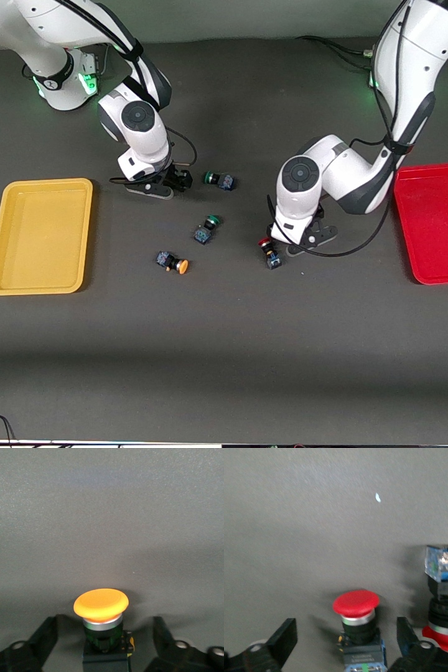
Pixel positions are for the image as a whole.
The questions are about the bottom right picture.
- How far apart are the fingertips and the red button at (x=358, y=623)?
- Distance is 2.5 centimeters.
